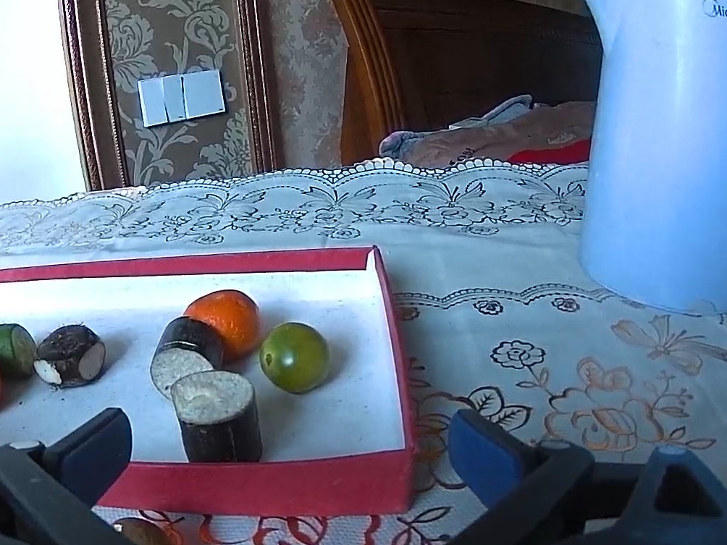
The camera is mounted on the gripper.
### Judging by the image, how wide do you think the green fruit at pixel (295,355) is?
3.4 cm

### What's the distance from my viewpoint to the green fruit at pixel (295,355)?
25.8 cm

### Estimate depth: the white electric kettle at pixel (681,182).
27.9 cm

